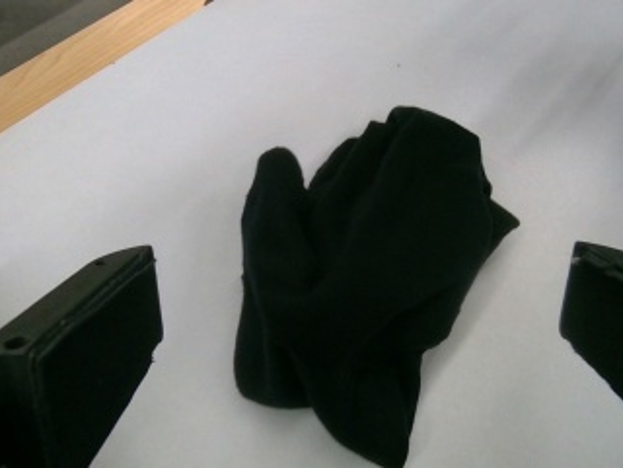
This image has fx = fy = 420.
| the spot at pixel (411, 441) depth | 240 mm. |
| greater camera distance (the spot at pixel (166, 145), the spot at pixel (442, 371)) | The spot at pixel (166, 145). |
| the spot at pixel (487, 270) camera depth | 287 mm. |
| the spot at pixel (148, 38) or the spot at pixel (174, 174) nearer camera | The spot at pixel (174, 174). |
